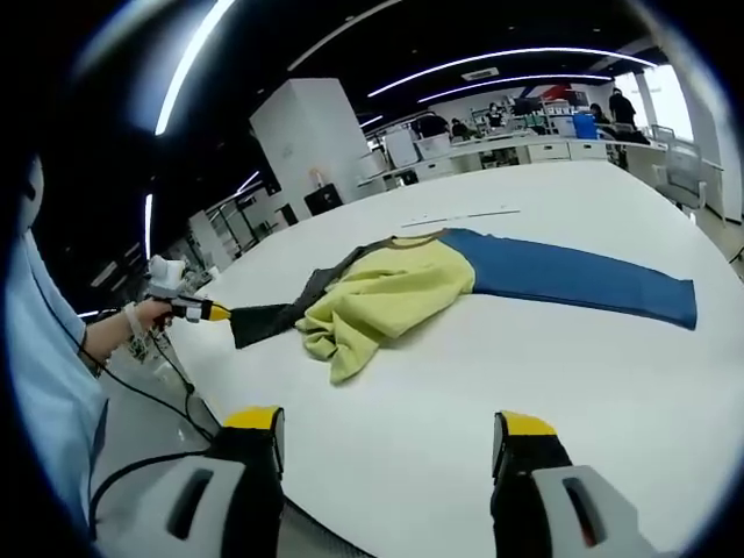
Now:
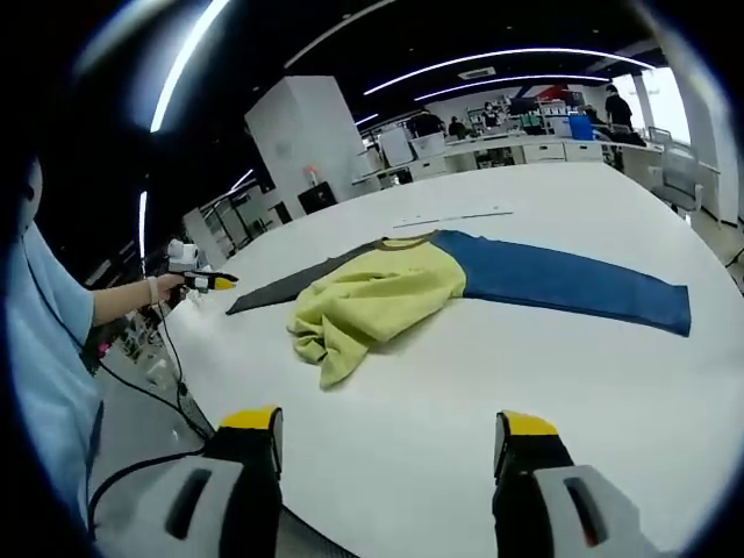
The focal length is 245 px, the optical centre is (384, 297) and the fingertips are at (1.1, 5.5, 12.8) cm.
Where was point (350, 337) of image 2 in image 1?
[361, 333]
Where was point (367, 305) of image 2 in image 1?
[378, 301]
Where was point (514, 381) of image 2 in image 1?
[522, 376]
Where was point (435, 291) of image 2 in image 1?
[444, 287]
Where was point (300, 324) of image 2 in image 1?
[310, 322]
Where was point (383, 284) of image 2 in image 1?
[392, 281]
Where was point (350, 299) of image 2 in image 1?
[360, 296]
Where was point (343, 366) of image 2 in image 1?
[354, 362]
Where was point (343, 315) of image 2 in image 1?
[353, 312]
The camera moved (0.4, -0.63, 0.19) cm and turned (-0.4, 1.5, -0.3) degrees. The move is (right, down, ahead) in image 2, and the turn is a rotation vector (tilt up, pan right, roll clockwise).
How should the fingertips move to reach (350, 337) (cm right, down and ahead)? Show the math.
In image 1: (361, 333)
Lens distortion: small
With the camera's turn undone = (361, 333) rotated by (0.4, -1.5, 0.3) degrees = (354, 331)
Disparity in y = 331 − 337 = -6 px, too small to triangulate
Depth by eye ≈ 27.0 cm
Right of the camera = (x − centre x) × depth / focal length = (350 − 384) × 27.0 / 245 = -3.7 cm
Down from the camera = (y − centre y) × depth / focal length = (337 − 297) × 27.0 / 245 = 4.4 cm
From the fingertips = (right, down, depth) − fingertips = (-3.7, 4.4, 27.0) − (1.1, 5.5, 12.8) = (-4.8, -1.1, 14.2) cm
Between the fingers? no
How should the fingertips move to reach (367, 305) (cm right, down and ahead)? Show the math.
In image 1: (378, 301)
Lens distortion: small
With the camera's turn undone = (378, 301) rotated by (0.4, -1.5, 0.3) degrees = (372, 299)
Disparity in y = 299 − 305 = -6 px, too small to triangulate
Depth by eye ≈ 27.8 cm
Right of the camera ≈ -1.8 cm
Down from the camera ≈ 0.8 cm
From the fingertips = (right, down, depth) − fingertips = (-1.8, 0.8, 27.8) − (1.1, 5.5, 12.8) = (-2.9, -4.7, 15.0) cm
Between the fingers? no
